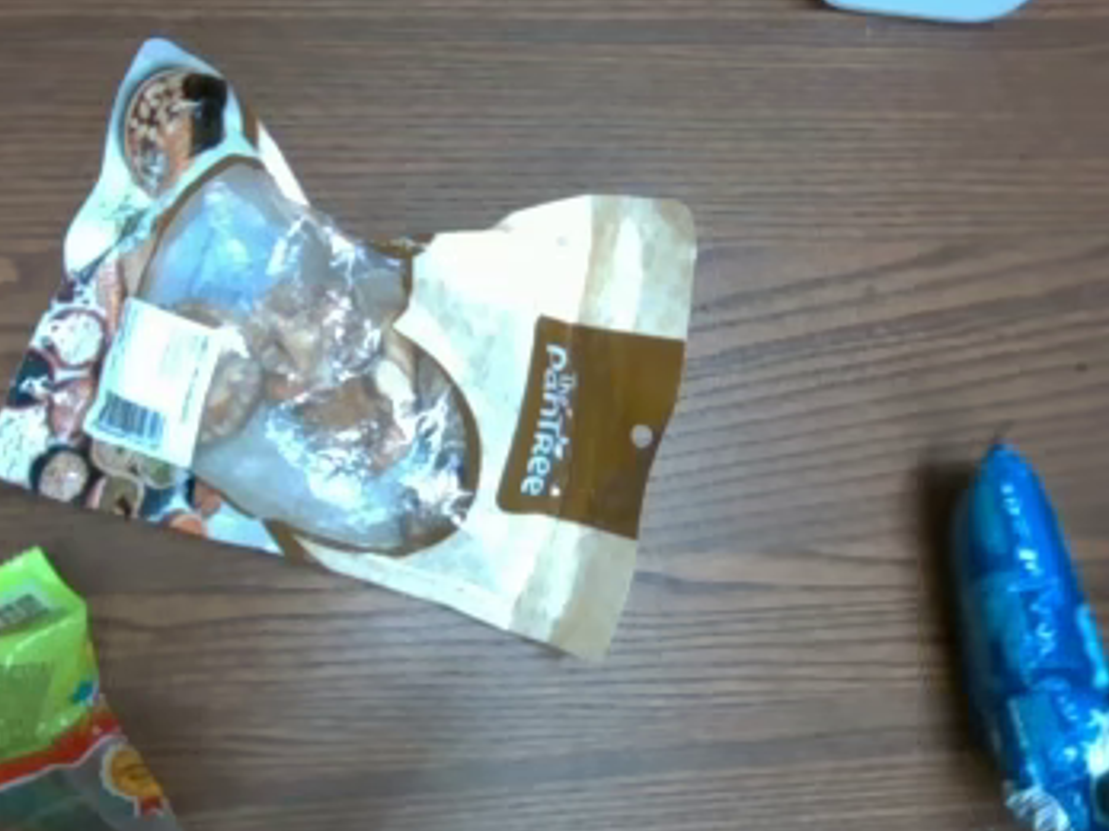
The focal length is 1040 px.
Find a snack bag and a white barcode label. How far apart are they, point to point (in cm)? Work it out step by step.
Snack bag: pixel (375, 410), depth ≈ 35.5 cm
White barcode label: pixel (142, 420), depth ≈ 34.4 cm
Difference in the image plane ≈ 7.6 cm
Depth difference = 35.5 − 34.4 = 1.1 cm
Straight-line distance = √(difference in the image plane² + depth difference²) = √(7.6² + 1.1²) = 7.7 cm
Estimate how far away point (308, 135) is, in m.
0.39
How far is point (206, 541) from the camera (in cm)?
37.3
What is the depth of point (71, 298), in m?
0.34
